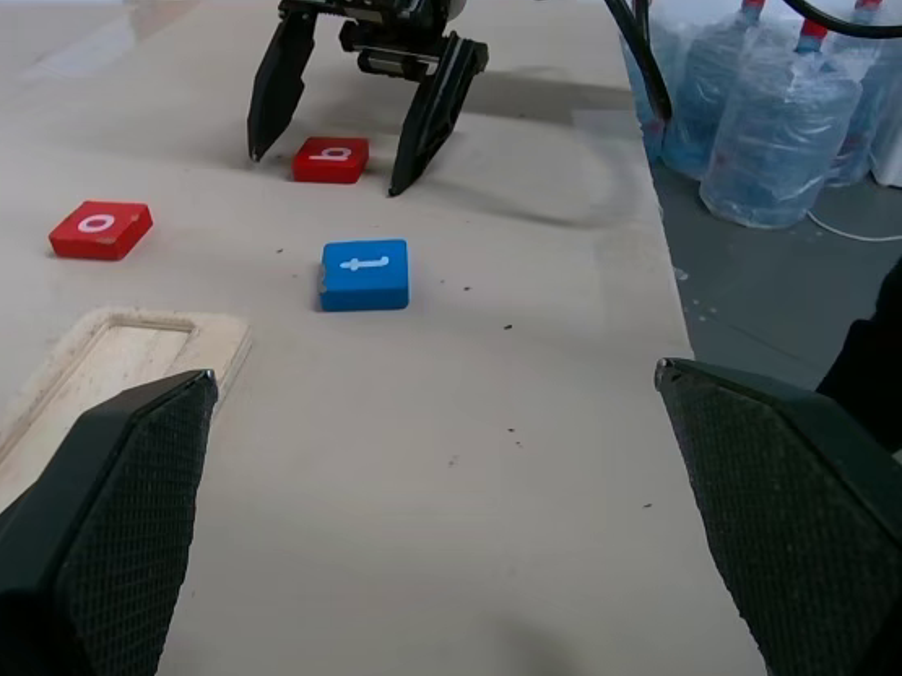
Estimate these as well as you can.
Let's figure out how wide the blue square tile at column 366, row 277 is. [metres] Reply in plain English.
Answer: The real-world width of the blue square tile at column 366, row 277 is close to 0.030 m.
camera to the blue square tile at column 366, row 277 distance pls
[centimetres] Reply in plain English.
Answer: The z-distance from the camera to the blue square tile at column 366, row 277 is 22.4 cm.
